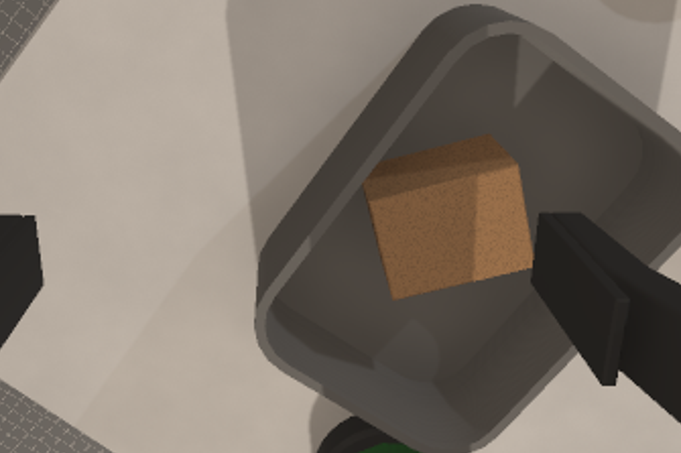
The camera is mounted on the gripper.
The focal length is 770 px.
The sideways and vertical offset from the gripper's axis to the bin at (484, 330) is 0.11 metres to the right and 0.15 metres down.
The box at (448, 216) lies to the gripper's right.
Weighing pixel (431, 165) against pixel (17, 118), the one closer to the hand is pixel (431, 165).
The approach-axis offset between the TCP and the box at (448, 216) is 0.18 metres.
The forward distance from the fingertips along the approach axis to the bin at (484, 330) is 0.23 metres.
